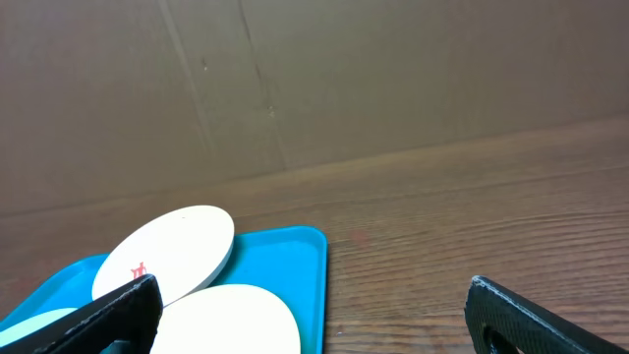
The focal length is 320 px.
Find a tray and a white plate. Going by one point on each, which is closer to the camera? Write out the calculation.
Tray: pixel (286, 265), depth ~ 38.7 cm
White plate: pixel (178, 247), depth ~ 46.9 cm
Comparison: 38.7 < 46.9
Answer: tray
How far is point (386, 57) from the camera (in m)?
0.545
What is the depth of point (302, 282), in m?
0.357
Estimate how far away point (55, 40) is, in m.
0.608
